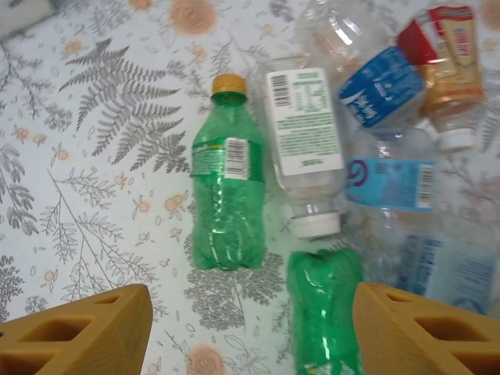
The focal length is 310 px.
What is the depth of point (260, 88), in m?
0.308
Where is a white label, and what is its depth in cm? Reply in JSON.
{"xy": [305, 148], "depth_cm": 25.8}
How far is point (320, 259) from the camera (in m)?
0.241
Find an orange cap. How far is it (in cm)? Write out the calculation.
Pixel: (229, 83)
Edge pixels: (212, 84), (244, 84)
Apparent span = 244 - 212 = 32 px
Physical span ≈ 2.7 cm
Depth = focal length · physical span / apparent span = 310 · 2.7 / 32 = 26.2 cm
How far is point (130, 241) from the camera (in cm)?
27.2
